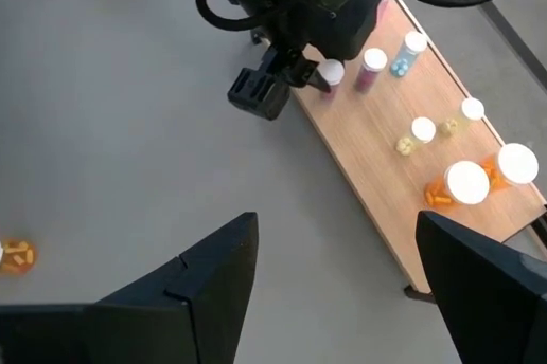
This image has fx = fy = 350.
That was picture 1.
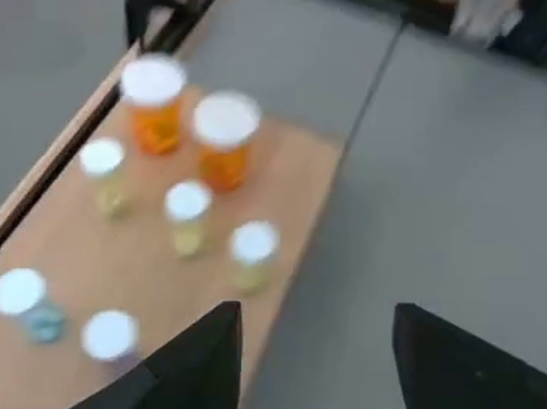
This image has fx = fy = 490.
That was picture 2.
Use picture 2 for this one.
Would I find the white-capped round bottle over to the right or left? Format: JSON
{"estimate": "left"}
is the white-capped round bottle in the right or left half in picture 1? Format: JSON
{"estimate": "right"}
